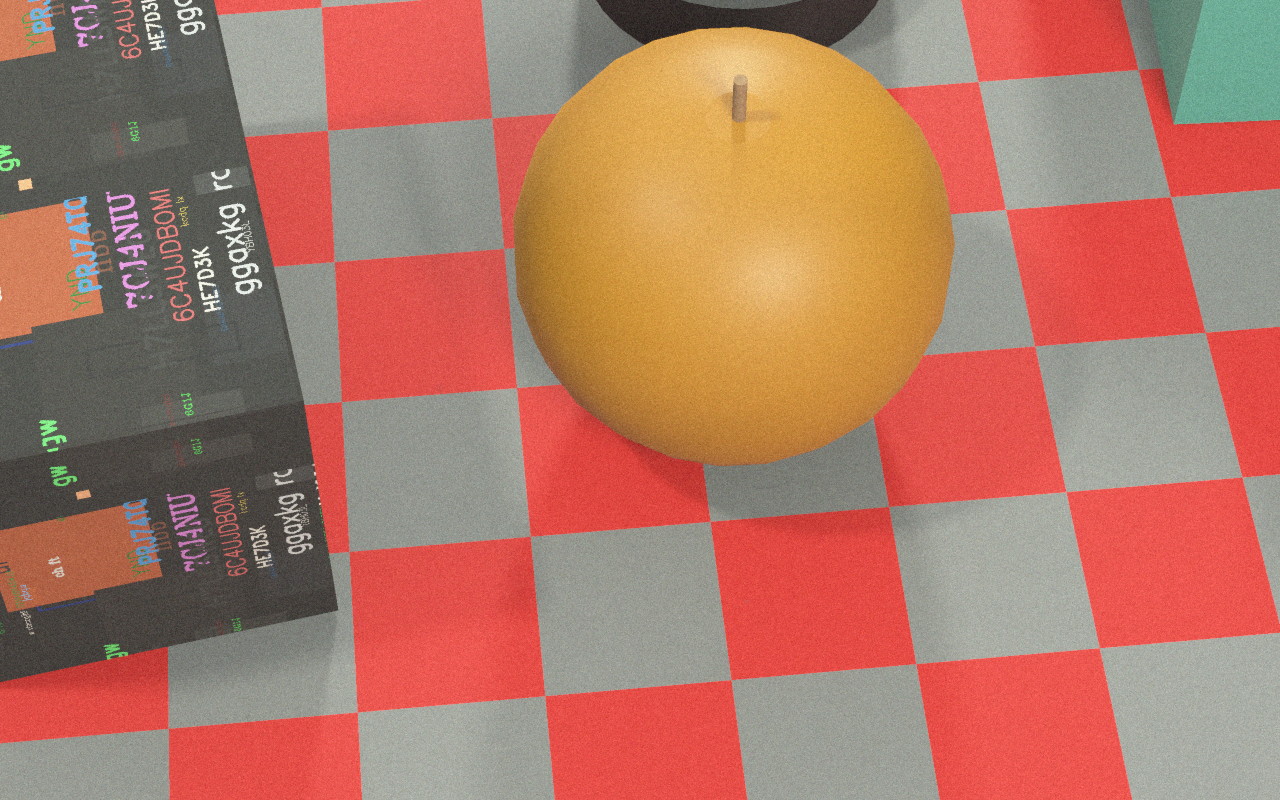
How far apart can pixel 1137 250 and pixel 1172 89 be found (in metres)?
0.040

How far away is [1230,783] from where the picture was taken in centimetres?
52.9

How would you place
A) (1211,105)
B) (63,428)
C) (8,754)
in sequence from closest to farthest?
(63,428) < (8,754) < (1211,105)

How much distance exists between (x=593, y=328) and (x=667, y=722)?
74 millimetres

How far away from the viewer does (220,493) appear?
1.660ft

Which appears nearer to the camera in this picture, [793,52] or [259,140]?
[793,52]

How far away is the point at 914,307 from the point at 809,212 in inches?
1.16

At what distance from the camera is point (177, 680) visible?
21.26 inches

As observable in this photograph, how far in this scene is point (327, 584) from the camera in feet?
1.768

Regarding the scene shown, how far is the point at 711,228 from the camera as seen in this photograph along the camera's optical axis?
509 mm

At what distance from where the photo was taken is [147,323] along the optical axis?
497 mm

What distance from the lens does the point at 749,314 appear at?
0.510 meters

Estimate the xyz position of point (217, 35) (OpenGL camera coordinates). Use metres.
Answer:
(-0.077, 0.067, -0.533)

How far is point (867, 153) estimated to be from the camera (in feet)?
1.706

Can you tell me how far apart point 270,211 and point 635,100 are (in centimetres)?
10.9

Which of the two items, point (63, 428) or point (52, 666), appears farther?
point (52, 666)

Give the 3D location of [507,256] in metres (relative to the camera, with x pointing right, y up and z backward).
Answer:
(-0.027, 0.029, -0.595)

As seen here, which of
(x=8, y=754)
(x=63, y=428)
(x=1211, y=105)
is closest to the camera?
(x=63, y=428)

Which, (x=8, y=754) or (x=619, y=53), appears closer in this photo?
(x=8, y=754)

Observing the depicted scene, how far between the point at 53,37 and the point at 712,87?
0.397ft

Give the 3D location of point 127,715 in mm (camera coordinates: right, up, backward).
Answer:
(-94, -58, -536)

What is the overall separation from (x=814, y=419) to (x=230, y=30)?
17.7cm

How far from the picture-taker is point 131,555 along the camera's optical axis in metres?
0.515
